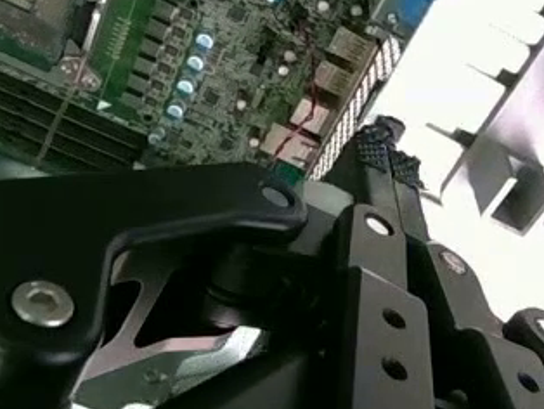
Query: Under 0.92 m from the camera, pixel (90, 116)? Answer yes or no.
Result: yes
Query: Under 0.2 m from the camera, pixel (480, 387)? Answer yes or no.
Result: yes
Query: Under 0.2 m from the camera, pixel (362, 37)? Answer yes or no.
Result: no
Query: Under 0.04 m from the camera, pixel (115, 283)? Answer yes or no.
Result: no
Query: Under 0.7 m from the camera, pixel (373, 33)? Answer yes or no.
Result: yes
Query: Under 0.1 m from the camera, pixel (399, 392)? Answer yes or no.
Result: yes
